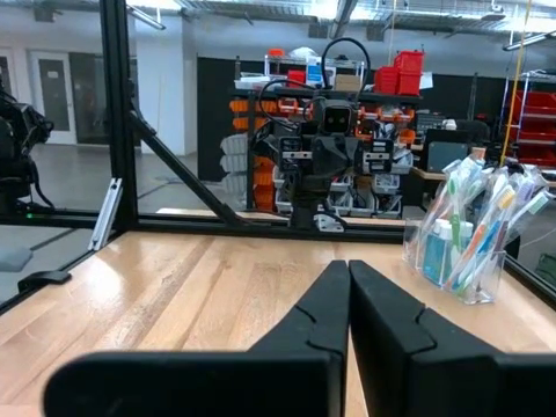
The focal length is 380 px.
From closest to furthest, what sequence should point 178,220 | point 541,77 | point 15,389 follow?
1. point 15,389
2. point 178,220
3. point 541,77

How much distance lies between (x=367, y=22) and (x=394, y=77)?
9.898 feet

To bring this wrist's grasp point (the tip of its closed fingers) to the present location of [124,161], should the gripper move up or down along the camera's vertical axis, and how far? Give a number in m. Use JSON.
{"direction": "up", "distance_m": 0.109}

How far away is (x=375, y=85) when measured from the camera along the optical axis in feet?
7.437

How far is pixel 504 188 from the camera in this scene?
51.8 cm

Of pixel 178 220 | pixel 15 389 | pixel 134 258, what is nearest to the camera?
pixel 15 389

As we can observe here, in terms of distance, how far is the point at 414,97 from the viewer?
7.133 feet

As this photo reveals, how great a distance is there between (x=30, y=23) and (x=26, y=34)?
13.4 cm

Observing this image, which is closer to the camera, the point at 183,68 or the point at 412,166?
the point at 412,166

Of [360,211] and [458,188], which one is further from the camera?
[360,211]

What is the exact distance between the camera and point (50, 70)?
15.716 feet

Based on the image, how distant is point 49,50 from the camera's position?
475.0 cm

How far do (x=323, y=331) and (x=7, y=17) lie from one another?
5.995 m

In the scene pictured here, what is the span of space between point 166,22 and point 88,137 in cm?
180.9

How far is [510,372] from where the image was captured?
3.3 centimetres

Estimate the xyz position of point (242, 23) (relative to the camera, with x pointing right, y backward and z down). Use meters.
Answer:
(-0.448, -4.945, -2.409)

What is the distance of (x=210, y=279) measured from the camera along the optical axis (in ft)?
1.898

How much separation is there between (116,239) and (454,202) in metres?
0.613

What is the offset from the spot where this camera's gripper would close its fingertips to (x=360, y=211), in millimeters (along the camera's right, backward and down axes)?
(512, -2255, -1)

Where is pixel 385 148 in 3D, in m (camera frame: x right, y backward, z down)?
(0.176, -0.602, -0.098)

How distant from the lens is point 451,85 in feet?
15.359

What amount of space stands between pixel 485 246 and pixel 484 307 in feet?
0.286

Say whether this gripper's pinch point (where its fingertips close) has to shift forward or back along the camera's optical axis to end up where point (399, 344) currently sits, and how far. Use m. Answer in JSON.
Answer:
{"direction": "back", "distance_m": 0.047}

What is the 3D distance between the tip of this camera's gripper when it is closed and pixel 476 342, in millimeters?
51

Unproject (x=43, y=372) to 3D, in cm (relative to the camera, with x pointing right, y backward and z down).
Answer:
(-22.2, -37.3, 15.6)

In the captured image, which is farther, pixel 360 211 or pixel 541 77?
pixel 541 77

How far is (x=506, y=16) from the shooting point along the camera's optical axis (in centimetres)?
439.8
